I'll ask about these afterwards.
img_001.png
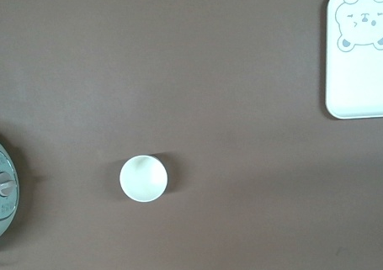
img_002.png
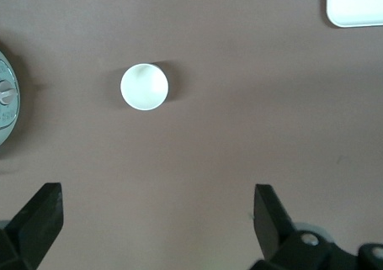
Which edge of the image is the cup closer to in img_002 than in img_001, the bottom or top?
top

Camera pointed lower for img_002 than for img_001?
yes

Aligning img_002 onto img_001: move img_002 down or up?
down

